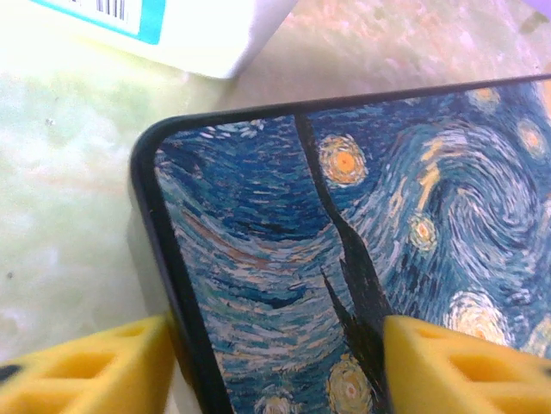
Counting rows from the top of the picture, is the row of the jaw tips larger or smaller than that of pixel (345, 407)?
smaller
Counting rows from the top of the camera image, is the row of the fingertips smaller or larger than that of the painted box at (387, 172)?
larger
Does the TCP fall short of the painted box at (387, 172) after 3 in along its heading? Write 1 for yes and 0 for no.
0
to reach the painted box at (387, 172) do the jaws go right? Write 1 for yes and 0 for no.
1
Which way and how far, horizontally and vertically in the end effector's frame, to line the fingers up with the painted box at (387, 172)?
right 1.6 in and up 0.9 in
